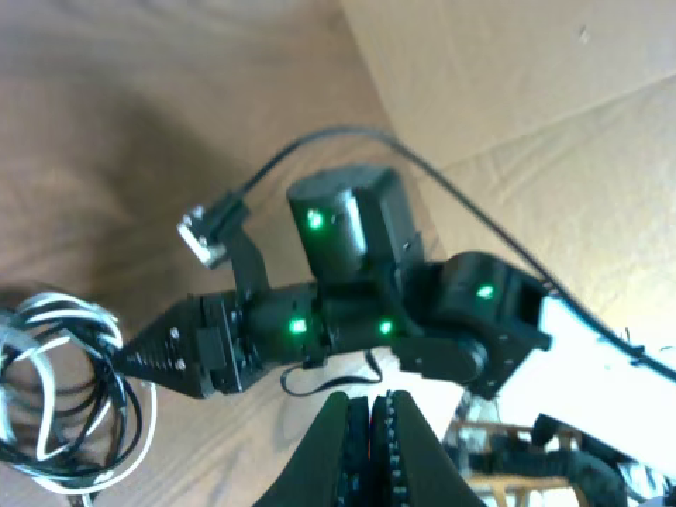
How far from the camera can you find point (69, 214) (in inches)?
15.28

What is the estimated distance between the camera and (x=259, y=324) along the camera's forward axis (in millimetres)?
311

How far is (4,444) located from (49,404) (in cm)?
3.2

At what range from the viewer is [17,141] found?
1.219ft

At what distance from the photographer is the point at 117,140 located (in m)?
0.438

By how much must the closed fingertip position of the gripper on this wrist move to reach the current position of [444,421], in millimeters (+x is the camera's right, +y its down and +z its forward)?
(177, 255, 676)

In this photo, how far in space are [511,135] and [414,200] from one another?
0.214 m

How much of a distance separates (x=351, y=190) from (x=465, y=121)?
25.14 inches

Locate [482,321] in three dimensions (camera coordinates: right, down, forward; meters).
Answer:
(0.081, 0.038, 0.252)

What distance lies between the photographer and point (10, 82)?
1.242ft

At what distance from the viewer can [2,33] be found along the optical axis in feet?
1.257

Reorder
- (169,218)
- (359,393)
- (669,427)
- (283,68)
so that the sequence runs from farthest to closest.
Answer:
(283,68) → (359,393) → (169,218) → (669,427)

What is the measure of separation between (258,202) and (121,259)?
7.38 inches

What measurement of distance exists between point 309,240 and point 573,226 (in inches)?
27.20

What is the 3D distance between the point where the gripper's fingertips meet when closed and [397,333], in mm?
188

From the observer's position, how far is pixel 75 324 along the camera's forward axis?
1.147 feet

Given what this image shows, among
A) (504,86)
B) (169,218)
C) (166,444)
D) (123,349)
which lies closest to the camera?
(123,349)

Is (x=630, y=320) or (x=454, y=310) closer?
(x=454, y=310)

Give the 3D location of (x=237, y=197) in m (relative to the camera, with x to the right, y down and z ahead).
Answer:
(-0.075, -0.042, 0.350)

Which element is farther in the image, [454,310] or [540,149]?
[540,149]

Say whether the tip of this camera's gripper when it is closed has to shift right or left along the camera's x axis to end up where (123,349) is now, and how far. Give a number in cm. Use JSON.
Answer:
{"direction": "left", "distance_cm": 15.3}

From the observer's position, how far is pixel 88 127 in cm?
41.9

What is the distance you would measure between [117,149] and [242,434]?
296mm

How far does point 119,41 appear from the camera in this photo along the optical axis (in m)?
0.467

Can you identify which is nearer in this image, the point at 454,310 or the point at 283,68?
the point at 454,310

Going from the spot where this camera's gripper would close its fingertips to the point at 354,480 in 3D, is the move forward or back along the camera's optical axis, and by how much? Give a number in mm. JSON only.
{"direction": "back", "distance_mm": 21}

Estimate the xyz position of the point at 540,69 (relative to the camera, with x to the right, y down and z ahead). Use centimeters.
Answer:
(33.6, -30.5, 73.4)
